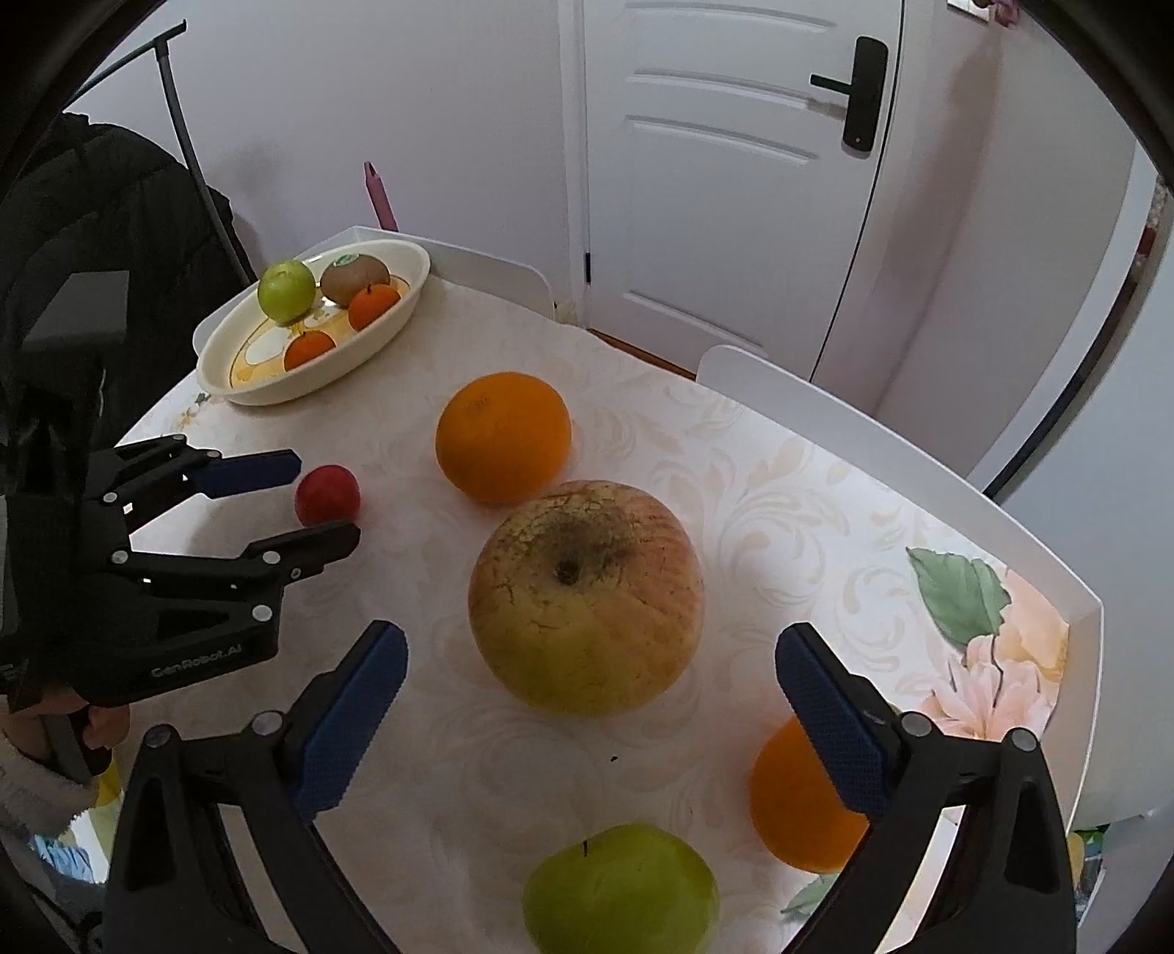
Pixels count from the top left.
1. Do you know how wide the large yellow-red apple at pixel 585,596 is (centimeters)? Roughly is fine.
My estimate is 6 cm.
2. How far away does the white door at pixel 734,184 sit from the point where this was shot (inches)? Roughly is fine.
Depth: 32 in.
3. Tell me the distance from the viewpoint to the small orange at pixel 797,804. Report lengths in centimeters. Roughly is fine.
That's 9 cm.
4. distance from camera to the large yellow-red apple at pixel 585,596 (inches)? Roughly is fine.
Somewhere near 4 in.
